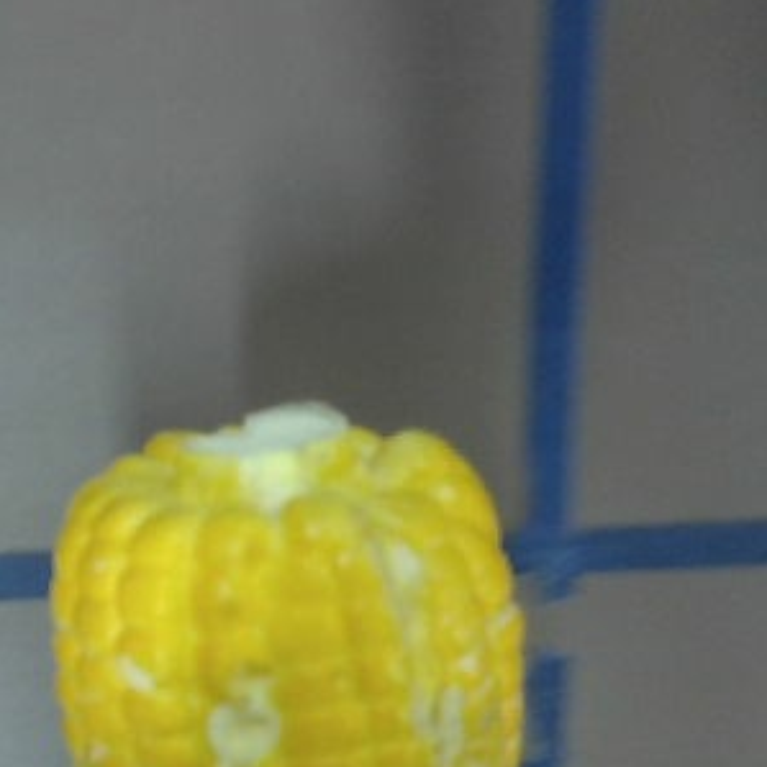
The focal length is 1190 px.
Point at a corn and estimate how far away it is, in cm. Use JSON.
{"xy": [291, 622], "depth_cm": 13.0}
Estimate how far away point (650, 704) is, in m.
0.286
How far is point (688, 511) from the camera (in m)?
0.276
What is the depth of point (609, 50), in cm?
25.5
